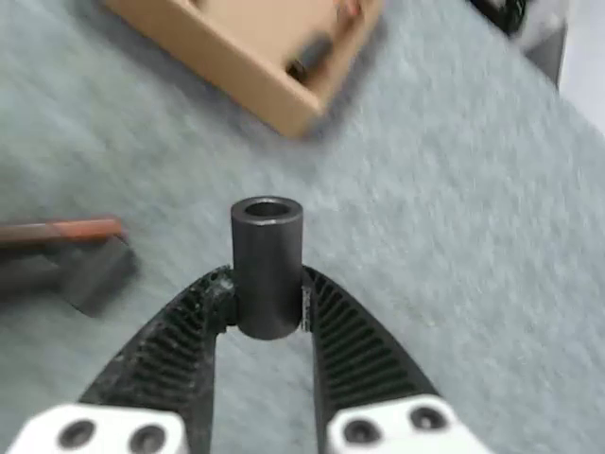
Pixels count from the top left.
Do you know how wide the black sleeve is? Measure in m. 0.02
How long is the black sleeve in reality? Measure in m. 0.04
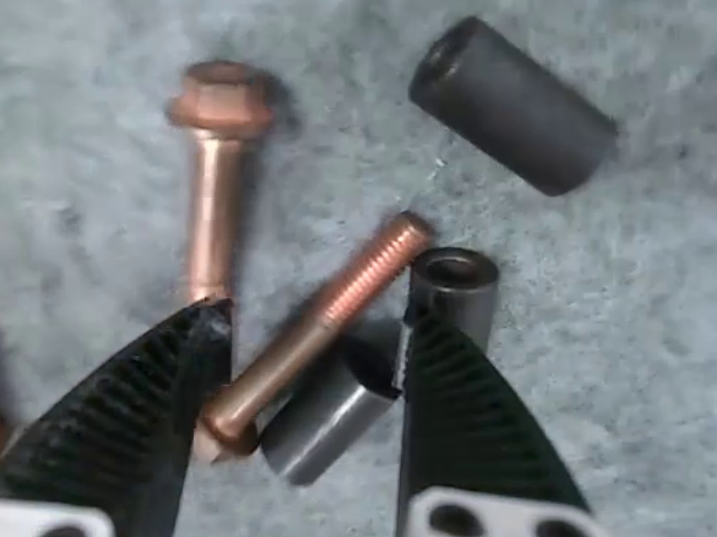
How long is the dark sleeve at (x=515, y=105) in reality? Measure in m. 0.04
